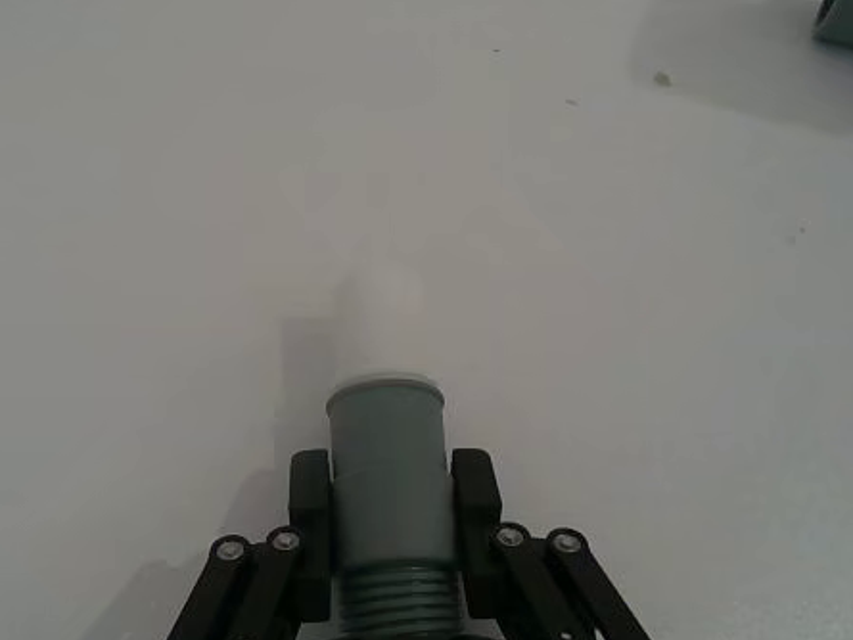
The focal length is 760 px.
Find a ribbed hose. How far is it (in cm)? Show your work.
Location: (386, 598)
Endpoints: (342, 600), (459, 600)
Span in pixels = 459 - 342 = 117 px
Physical span ≈ 2.4 cm
Distance = focal length * physical span / span in pixels = 760 * 2.4 / 117 = 15.6 cm
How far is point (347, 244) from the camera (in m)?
0.233
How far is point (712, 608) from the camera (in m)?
0.173
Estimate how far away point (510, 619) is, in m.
0.145
